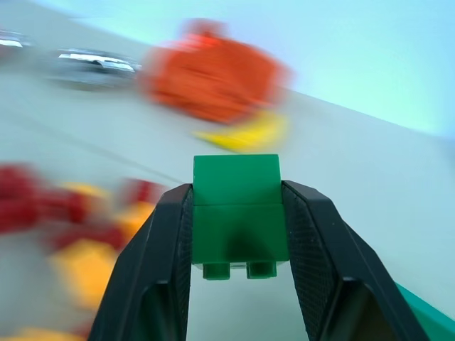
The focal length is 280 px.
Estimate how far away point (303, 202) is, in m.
0.077
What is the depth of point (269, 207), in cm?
9.7
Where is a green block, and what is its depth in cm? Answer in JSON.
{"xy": [226, 179], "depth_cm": 10.1}
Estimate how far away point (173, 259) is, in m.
0.061
